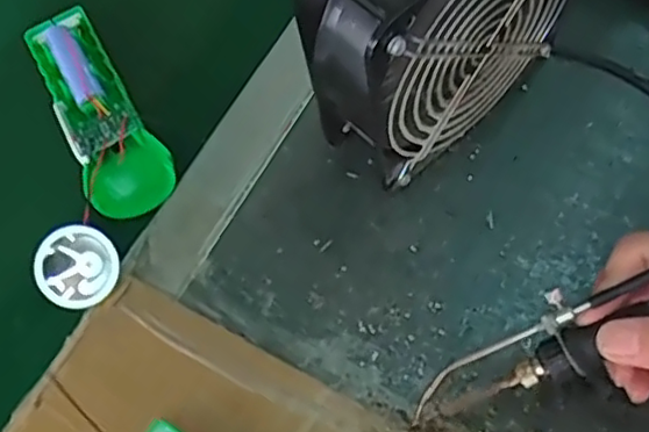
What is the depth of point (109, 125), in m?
0.436
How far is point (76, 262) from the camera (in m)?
0.399
